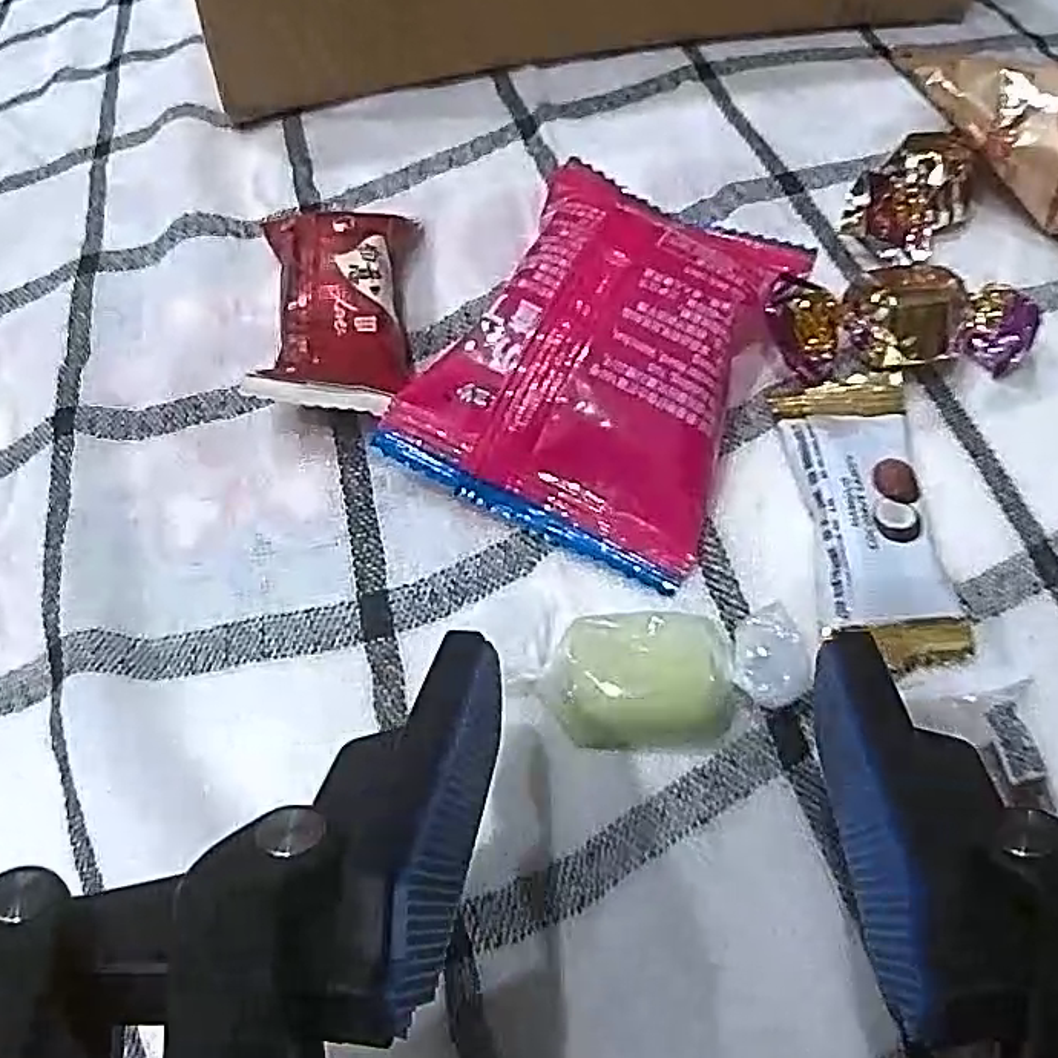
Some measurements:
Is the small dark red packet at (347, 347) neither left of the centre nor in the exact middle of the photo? no
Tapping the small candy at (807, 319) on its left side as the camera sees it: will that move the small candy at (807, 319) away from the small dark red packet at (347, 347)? yes
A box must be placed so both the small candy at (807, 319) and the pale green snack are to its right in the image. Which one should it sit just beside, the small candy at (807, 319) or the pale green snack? the pale green snack
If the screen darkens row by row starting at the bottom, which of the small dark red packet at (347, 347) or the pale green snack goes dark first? the pale green snack
